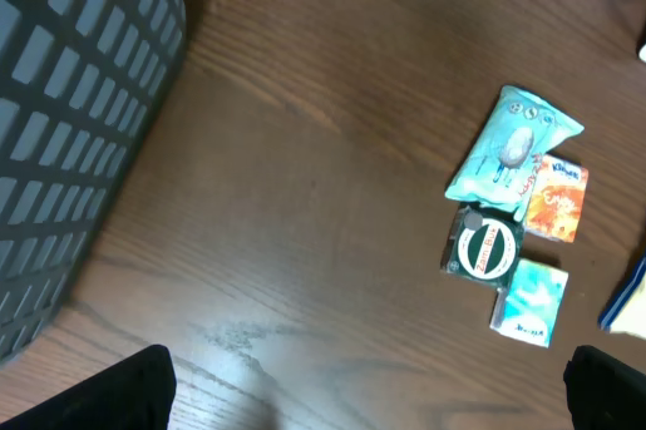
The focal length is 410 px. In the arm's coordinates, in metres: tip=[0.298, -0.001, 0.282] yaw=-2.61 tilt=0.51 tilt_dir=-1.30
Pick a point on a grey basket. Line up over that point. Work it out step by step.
Grey basket: pixel (72, 62)
Spot straight below the gripper: (320, 272)
Gap right in the picture ≈ -0.135 m
Gap up in the picture ≈ 0.121 m
Picture right, in the arm's axes = (cos(yaw), sin(yaw)) = (cos(-2.61), sin(-2.61)) = (-0.862, -0.507)
Picture up, in the arm's axes = (-sin(yaw), cos(yaw)) = (0.507, -0.862)
Move = gap right · picture right + gap up · picture up = -0.135 · (-0.862, -0.507) + 0.121 · (0.507, -0.862) = (0.178, -0.036) m
Target = tip + move = (0.298, -0.001) + (0.178, -0.036) = (0.476, -0.037) m
Length of the move = √(0.178² + (-0.036)²) = 0.182 m
Lined up before moving (within 0.02 m)? 0.182 ≥ 0.02, so no
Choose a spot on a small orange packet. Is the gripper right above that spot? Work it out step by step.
Small orange packet: pixel (560, 187)
Spot straight below the gripper: (320, 272)
Gap right in the picture ≈ 0.219 m
Gap up in the picture ≈ 0.081 m
Picture right, in the arm's axes = (cos(yaw), sin(yaw)) = (cos(-2.61), sin(-2.61)) = (-0.862, -0.507)
Picture up, in the arm's axes = (-sin(yaw), cos(yaw)) = (0.507, -0.862)
Move = gap right · picture right + gap up · picture up = 0.219 · (-0.862, -0.507) + 0.081 · (0.507, -0.862) = (-0.148, -0.181) m
Target = tip + move = (0.298, -0.001) + (-0.148, -0.181) = (0.150, -0.182) m
Length of the move = √((-0.148)² + (-0.181)²) = 0.234 m
Lined up (within 0.02 m)? 0.234 ≥ 0.02, so no
